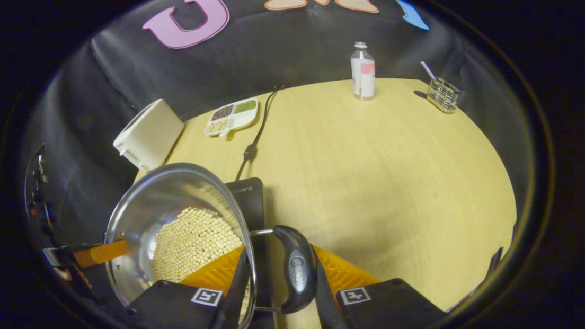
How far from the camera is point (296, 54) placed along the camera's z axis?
46.0 cm

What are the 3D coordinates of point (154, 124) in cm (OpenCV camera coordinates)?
(-40.6, -15.0, 37.6)

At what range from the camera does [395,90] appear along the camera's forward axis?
45.5 cm

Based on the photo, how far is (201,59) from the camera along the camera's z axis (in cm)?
40.3

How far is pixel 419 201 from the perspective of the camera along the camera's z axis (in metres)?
0.218

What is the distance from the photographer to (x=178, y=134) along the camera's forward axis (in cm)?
48.5

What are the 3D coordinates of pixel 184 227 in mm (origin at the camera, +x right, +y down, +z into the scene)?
(-159, 102, 198)

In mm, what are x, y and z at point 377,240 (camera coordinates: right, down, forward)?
(123, 117, 197)

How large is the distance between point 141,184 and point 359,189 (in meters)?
0.340

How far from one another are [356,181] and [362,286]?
222 millimetres

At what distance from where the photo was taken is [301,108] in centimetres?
44.8

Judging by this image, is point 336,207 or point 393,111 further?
point 393,111

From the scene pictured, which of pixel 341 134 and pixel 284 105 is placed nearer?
pixel 341 134

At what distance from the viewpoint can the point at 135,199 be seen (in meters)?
0.172

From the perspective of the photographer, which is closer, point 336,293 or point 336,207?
point 336,293

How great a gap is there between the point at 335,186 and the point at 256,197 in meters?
0.130

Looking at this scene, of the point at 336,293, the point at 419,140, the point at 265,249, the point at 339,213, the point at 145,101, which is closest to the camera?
the point at 336,293

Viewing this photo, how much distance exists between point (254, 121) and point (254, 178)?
0.253 m

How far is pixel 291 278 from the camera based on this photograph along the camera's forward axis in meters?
0.092

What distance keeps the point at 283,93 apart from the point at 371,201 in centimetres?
47.5

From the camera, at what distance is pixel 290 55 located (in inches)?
18.17

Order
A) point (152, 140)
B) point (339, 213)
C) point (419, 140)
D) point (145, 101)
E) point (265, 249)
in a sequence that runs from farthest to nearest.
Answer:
point (145, 101)
point (152, 140)
point (419, 140)
point (339, 213)
point (265, 249)

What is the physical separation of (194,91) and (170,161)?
0.311 meters
